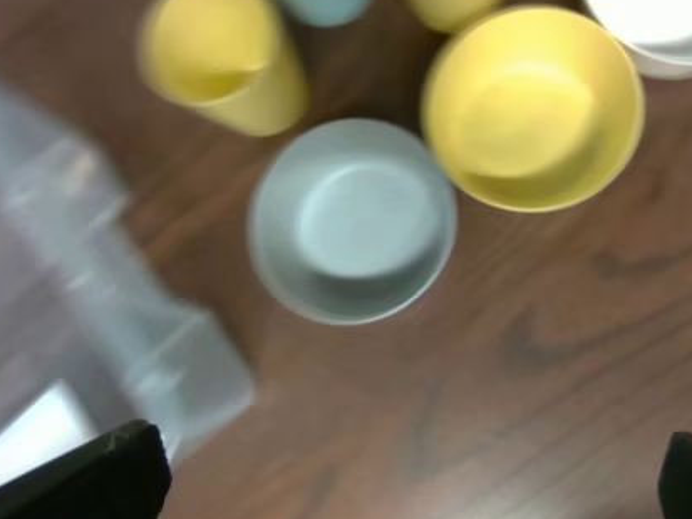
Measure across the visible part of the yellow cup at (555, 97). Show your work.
Physical span: about 12.1 cm
Opposite edges: (439, 160), (629, 58)
Span in pixels = sqrt((629 - 439)^2 + (160 - 58)^2) = 216 px
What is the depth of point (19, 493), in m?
0.066
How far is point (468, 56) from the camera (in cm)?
32.7
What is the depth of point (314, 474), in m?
0.347
